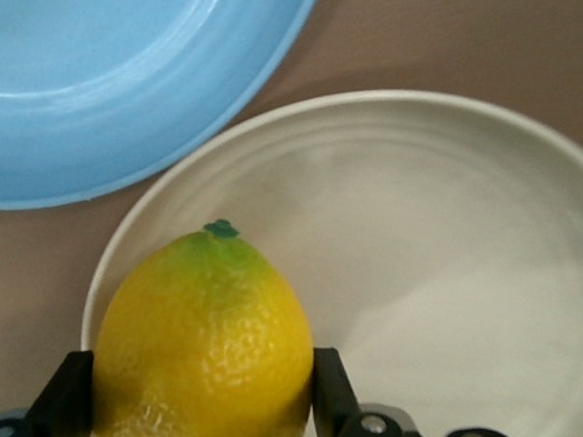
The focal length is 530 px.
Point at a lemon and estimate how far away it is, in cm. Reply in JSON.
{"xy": [202, 368], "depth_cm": 12.4}
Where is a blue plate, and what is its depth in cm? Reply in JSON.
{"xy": [33, 23], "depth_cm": 16.0}
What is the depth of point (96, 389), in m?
0.137
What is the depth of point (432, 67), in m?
0.163
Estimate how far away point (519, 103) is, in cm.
17.0
